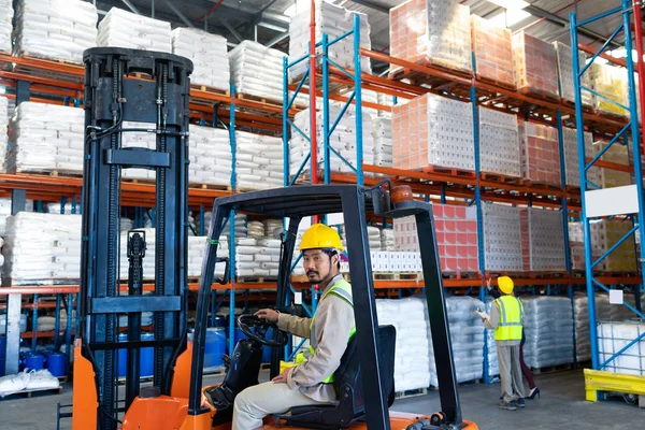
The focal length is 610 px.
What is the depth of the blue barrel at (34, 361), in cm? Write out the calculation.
Edges: (23, 361), (45, 361)
True size ≈ 34.5 cm
Size in pixels = 45 - 23 = 22 px
Depth = focal length · true size / size in pixels = 610 · 34.5 / 22 = 956.6 cm
